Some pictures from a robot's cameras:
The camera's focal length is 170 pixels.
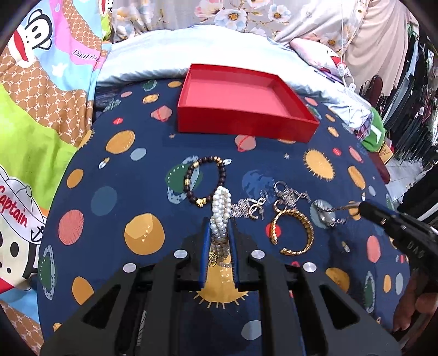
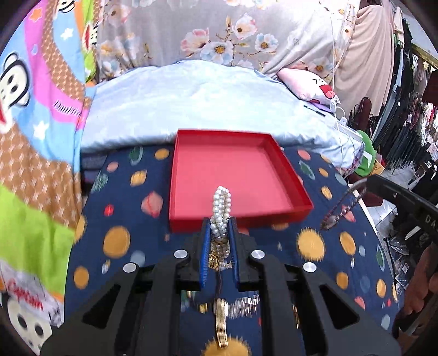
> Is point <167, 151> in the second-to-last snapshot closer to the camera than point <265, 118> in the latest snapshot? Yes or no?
Yes.
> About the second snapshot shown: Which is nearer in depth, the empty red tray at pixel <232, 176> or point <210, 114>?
The empty red tray at pixel <232, 176>.
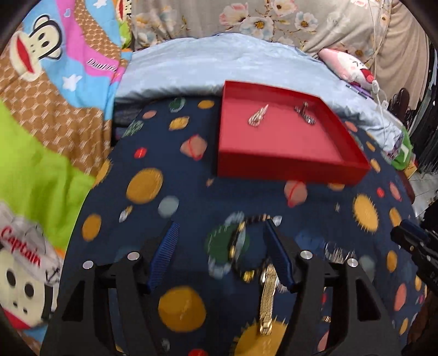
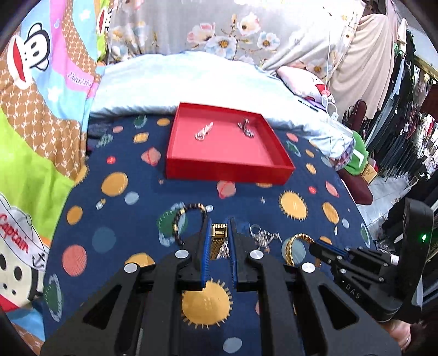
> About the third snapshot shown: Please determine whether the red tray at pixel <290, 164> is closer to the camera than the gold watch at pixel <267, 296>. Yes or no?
No.
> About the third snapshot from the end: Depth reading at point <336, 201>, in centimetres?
34.9 cm.
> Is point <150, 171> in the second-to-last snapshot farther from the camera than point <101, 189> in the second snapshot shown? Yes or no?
No.
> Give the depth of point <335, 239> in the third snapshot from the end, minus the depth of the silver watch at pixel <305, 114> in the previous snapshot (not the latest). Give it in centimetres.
-6.6 cm.
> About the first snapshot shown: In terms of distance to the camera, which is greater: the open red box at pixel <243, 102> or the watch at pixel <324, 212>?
The open red box.
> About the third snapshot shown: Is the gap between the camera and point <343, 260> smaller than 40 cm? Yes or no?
Yes.
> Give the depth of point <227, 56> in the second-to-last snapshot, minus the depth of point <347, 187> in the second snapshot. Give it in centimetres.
14.2 cm.
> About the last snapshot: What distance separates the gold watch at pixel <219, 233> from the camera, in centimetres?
11.5 cm.
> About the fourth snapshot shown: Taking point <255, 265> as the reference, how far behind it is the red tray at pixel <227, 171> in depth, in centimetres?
22.3 cm.
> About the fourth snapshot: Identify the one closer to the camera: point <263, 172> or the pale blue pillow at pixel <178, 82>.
Point <263, 172>.
